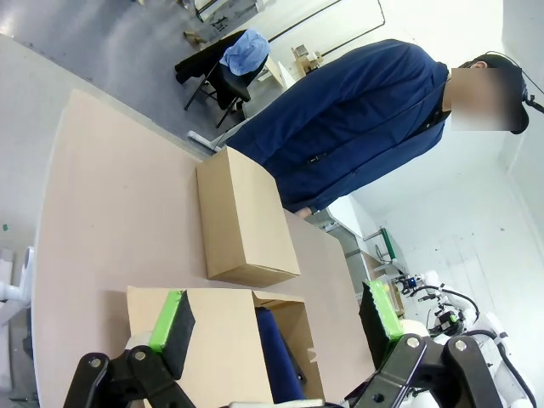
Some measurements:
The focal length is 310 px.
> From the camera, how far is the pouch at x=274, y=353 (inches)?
about 17.4 inches
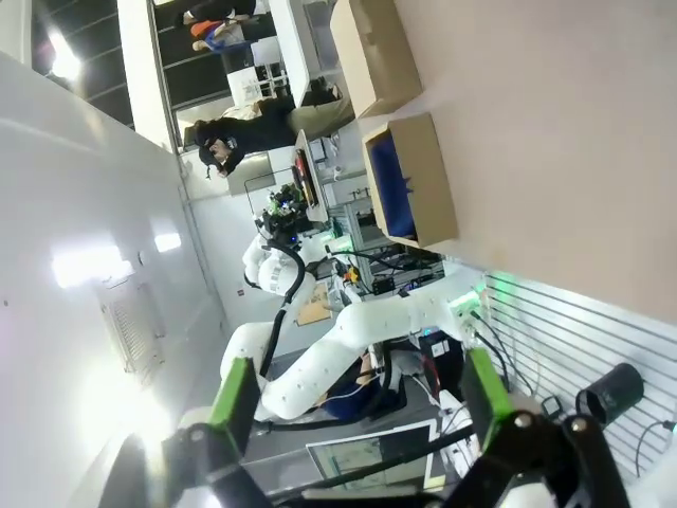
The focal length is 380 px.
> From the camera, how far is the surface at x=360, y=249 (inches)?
about 100.9 inches
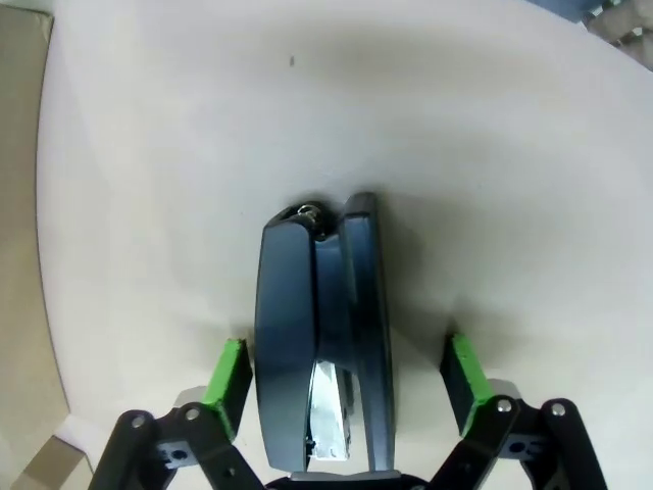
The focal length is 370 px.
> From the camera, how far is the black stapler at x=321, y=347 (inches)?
about 4.7 inches
